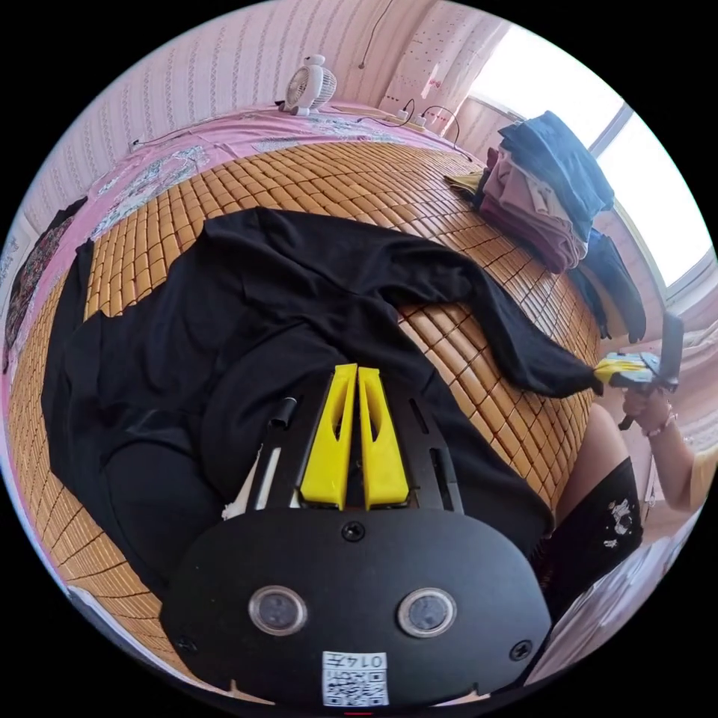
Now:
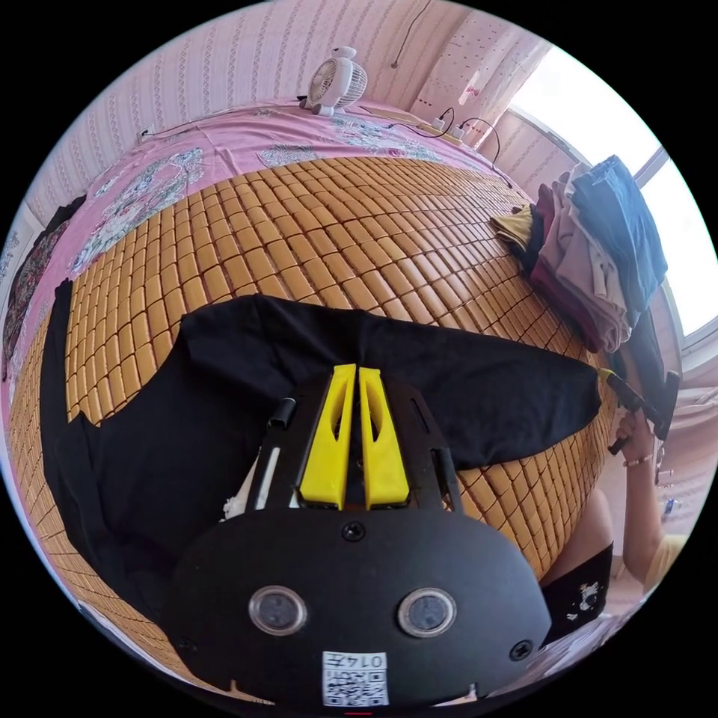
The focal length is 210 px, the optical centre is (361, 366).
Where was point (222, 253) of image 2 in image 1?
[238, 197]
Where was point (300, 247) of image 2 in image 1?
[294, 191]
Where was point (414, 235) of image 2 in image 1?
[378, 184]
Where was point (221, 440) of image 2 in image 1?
[234, 289]
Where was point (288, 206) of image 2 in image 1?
[283, 172]
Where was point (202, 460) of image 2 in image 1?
[215, 306]
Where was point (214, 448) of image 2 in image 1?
[227, 295]
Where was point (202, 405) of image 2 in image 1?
[222, 271]
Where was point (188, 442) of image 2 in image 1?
[206, 296]
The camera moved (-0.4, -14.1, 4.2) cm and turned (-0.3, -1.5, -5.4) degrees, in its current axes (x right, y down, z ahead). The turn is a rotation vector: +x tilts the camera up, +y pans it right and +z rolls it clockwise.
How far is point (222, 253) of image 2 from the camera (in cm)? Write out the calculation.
Same point in image 1: (238, 197)
Lens distortion: too large to triangulate
Estimated depth ≈ 17.1 cm
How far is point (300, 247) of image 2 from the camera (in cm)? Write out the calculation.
Same point in image 1: (294, 191)
Lens distortion: too large to triangulate
Estimated depth ≈ 19.3 cm
